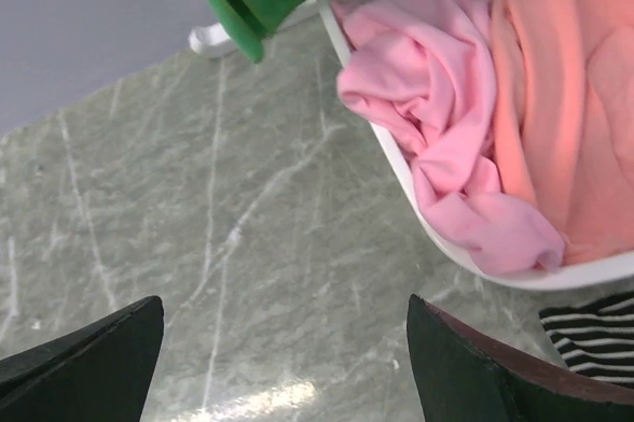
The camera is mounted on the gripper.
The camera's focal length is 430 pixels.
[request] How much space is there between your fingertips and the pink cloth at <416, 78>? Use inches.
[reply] Around 8.1 inches, I'd say.
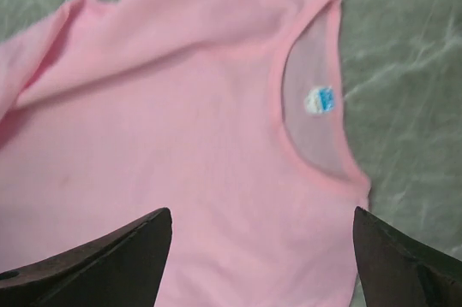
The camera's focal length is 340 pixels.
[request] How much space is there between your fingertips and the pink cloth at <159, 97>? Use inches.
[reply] Around 9.3 inches, I'd say.
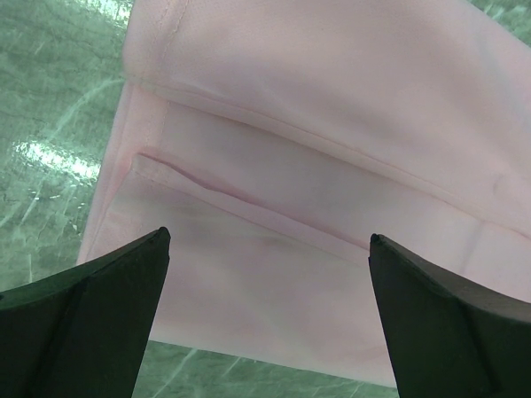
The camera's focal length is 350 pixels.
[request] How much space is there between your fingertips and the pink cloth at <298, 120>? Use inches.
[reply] Around 2.9 inches, I'd say.
